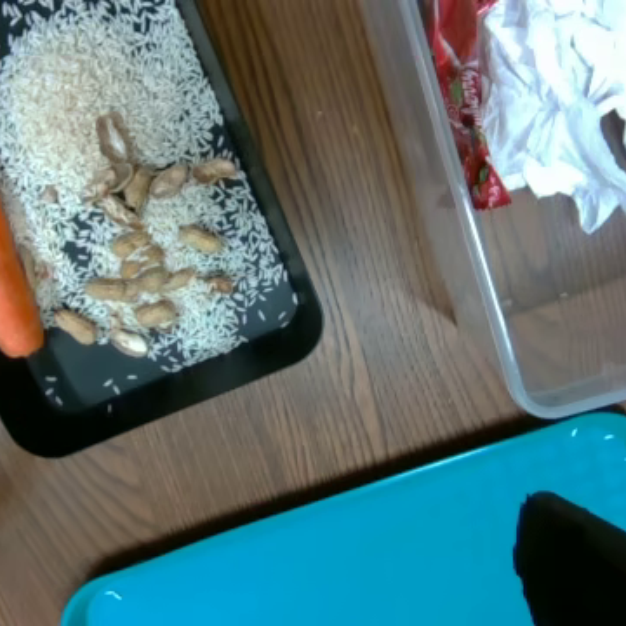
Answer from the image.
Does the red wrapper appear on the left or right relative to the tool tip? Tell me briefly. Measured against the claw, the red wrapper lies right.
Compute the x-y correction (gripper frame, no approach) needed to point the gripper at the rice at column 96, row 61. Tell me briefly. Go 0.082 metres left and 0.062 metres up.
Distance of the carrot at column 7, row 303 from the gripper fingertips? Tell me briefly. The carrot lies roughly 0.254 metres from the fingertips.
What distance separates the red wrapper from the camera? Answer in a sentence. Measured from the camera, the red wrapper is 0.279 metres away.
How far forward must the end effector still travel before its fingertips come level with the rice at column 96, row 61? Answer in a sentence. Depth-wise, along the approach, the rice at column 96, row 61 lies in front of the fingers by 0.254 metres.
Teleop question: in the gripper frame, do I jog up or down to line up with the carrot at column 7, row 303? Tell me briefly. The gripper should go down.
